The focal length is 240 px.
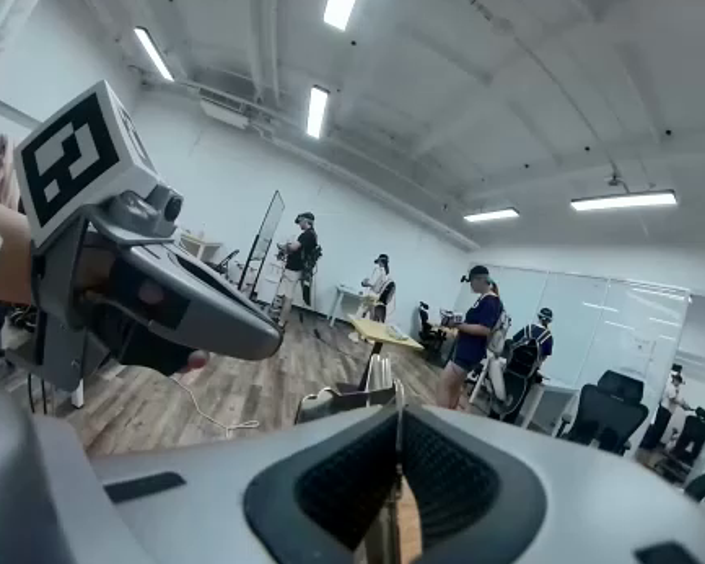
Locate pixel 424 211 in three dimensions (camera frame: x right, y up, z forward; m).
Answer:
(1.507, 1.546, 4.990)

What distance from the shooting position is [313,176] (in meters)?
4.793

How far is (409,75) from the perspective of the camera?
2.603 meters

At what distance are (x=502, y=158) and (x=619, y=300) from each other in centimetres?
281.4

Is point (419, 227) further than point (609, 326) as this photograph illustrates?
Yes

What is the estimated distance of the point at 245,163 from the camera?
14.759 feet

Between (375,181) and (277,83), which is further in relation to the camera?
(375,181)

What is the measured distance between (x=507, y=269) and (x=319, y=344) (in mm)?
3791

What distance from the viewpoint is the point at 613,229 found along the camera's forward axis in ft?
7.457

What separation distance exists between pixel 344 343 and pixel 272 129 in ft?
12.952

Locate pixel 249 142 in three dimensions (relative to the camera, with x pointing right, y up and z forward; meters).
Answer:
(-2.112, 2.726, 4.480)

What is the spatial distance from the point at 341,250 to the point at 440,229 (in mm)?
2246

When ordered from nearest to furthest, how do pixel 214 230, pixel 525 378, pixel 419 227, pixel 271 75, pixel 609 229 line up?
pixel 525 378
pixel 609 229
pixel 271 75
pixel 214 230
pixel 419 227

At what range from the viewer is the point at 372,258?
16.809 feet

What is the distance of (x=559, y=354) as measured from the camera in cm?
261.7

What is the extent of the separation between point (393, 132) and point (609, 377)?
181.68 inches

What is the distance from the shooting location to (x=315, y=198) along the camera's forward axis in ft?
15.860

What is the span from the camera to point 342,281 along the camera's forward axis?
504.9 cm

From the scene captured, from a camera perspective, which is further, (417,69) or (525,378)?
(417,69)

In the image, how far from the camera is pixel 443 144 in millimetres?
3664

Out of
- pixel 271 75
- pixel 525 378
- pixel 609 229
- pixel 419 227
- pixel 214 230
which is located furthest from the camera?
pixel 419 227

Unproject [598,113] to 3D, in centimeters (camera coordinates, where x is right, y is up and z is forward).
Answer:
(252.7, 190.1, 149.4)

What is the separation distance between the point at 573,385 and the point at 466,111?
4015 millimetres
